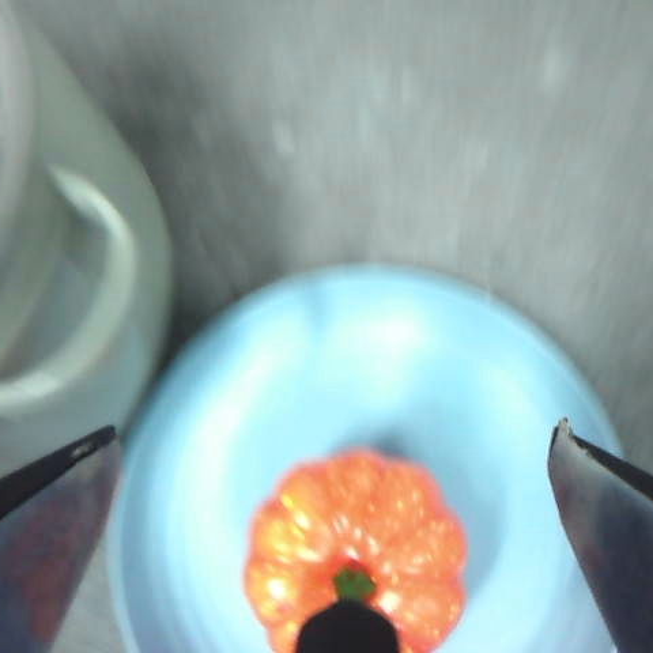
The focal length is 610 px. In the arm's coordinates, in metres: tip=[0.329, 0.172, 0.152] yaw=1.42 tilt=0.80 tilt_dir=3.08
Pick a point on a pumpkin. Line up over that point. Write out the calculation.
Pumpkin: at (357, 546)
Where the gripper would land: (355, 499)
Gap right in the image ≈ 0.000 m
Gap up in the image ≈ -0.014 m
Image right, in the arm's axes = (cos(yaw), sin(yaw)) = (cos(1.42), sin(1.42)) = (0.150, 0.989)
Image up, in the arm's axes = (-sin(yaw), cos(yaw)) = (-0.989, 0.150)
Move = gap right × image right + gap up × image up = 0.000 × (0.150, 0.989) + (-0.014) × (-0.989, 0.150) = (0.014, -0.002) m
New position = tip + move = (0.329, 0.172) + (0.014, -0.002) = (0.343, 0.170) m
Distance to move = √(0.014² + (-0.002)²) = 0.014 m
Lined up to begin with (within 0.02 m)? 0.014 < 0.02, so yes
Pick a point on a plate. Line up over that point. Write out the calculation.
Plate: at (354, 354)
Where the gripper would land: (355, 499)
Gap right in the image ≈ -0.003 m
Gap up in the image ≈ 0.072 m
Image right, in the arm's axes = (cos(yaw), sin(yaw)) = (cos(1.42), sin(1.42)) = (0.150, 0.989)
Image up, in the arm's axes = (-sin(yaw), cos(yaw)) = (-0.989, 0.150)
Move = gap right × image right + gap up × image up = -0.003 × (0.150, 0.989) + 0.072 × (-0.989, 0.150) = (-0.072, 0.008) m
New position = tip + move = (0.329, 0.172) + (-0.072, 0.008) = (0.257, 0.180) m
Distance to move = √((-0.072)² + 0.008²) = 0.072 m
Lined up to begin with (within 0.02 m)? 0.072 ≥ 0.02, so no
